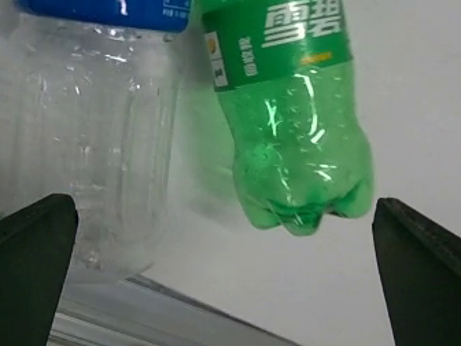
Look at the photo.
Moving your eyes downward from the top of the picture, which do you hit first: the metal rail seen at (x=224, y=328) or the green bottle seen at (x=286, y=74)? the green bottle
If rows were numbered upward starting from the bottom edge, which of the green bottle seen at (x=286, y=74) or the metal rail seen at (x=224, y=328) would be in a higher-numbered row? the green bottle
